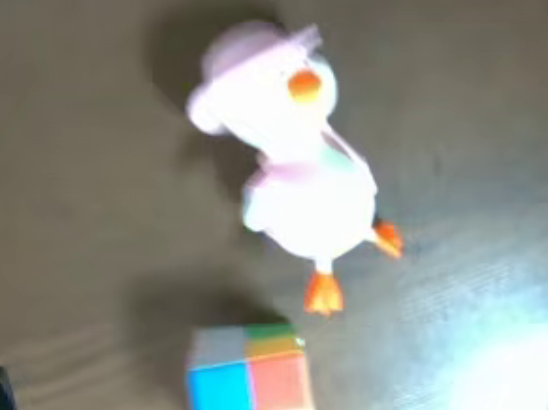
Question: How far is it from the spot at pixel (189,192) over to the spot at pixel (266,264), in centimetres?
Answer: About 5.4 centimetres.

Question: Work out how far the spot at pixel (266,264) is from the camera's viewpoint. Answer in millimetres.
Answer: Roughly 314 millimetres.

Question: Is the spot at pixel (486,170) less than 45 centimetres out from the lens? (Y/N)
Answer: Y

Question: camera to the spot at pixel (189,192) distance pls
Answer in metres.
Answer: It's 0.306 metres away.

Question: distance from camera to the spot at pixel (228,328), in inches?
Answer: Estimated at 12.4 inches.

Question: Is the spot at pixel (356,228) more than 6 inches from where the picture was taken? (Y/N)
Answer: Y

